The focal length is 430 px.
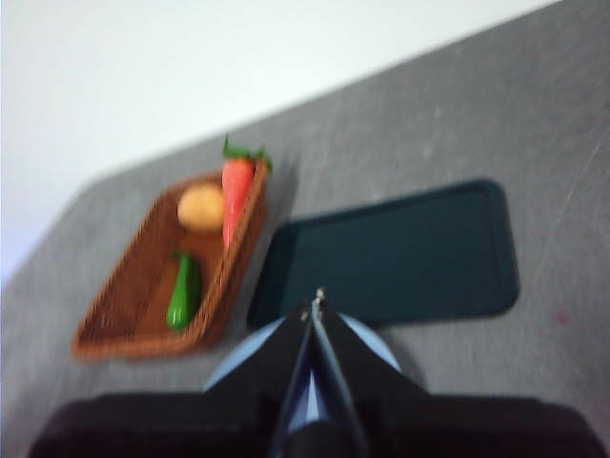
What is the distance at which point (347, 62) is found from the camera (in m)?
0.719

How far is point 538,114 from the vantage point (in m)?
0.469

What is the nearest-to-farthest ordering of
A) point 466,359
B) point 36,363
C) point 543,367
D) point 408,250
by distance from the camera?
point 543,367, point 466,359, point 408,250, point 36,363

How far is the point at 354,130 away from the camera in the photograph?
62.1cm

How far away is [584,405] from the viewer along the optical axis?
27.3cm

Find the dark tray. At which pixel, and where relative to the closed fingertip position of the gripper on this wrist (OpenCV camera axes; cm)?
[391,254], offset (7.6, -0.4, 29.9)

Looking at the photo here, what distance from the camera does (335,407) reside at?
0.301 feet

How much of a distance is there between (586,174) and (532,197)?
1.97 inches

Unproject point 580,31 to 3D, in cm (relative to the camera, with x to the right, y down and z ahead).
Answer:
(33.2, -24.2, 53.2)

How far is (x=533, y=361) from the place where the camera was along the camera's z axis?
0.304m

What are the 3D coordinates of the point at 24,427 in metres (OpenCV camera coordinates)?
(-0.341, 0.237, 0.506)

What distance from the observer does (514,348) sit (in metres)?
0.315

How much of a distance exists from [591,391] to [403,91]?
1.547ft

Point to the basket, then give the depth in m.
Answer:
[130,305], 0.515 m

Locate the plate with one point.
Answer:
(229, 367)

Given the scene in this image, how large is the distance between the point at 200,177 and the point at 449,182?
0.331 m

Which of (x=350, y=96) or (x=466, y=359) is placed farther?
(x=350, y=96)

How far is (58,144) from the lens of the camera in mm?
928

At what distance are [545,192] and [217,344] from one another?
13.78 inches

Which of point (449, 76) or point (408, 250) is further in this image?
point (449, 76)
